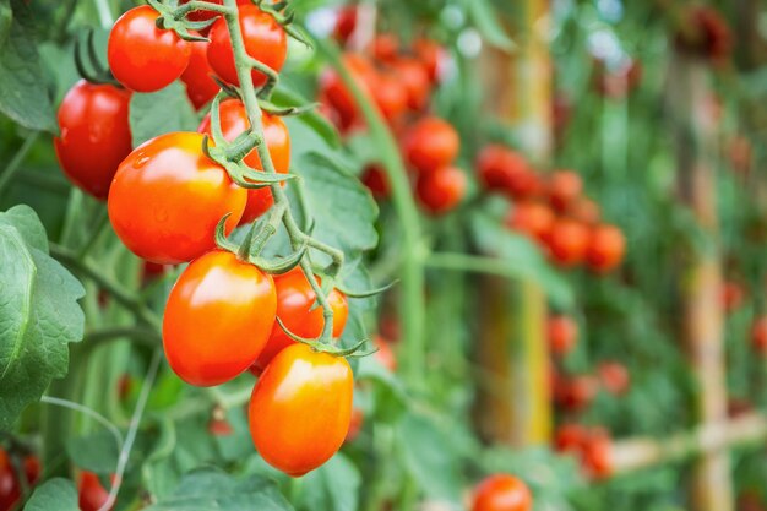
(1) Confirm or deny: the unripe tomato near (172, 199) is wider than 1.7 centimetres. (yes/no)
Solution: yes
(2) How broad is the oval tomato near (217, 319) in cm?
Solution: 3.2
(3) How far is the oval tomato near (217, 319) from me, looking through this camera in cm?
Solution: 40.1
